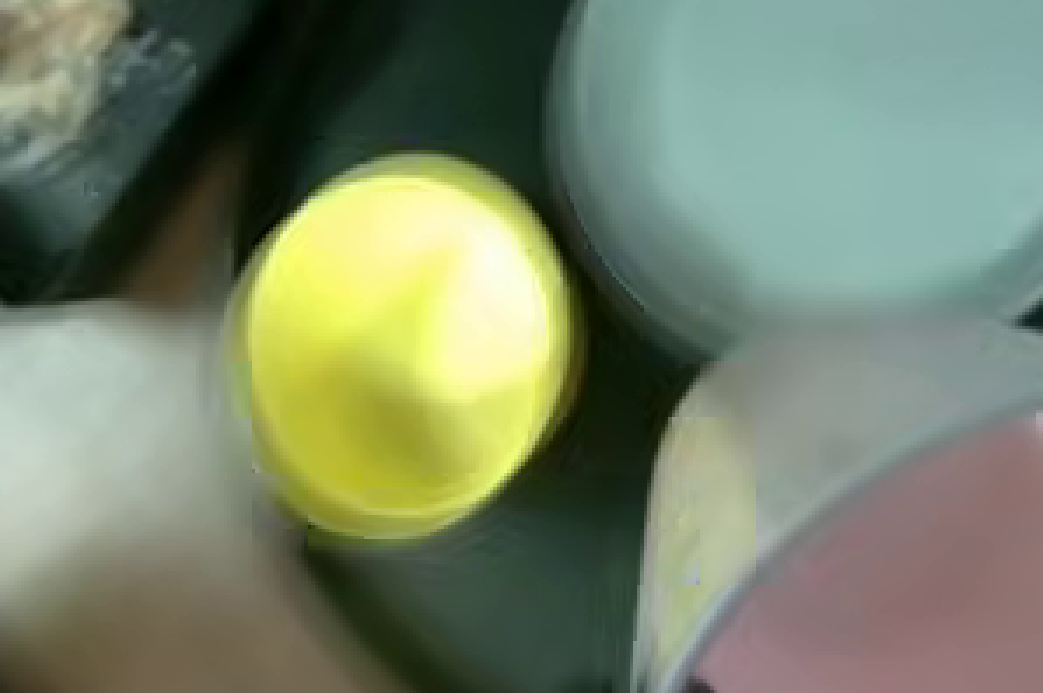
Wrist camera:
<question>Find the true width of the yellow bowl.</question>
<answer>116 millimetres</answer>
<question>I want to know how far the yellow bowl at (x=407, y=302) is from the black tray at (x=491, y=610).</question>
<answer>117 millimetres</answer>
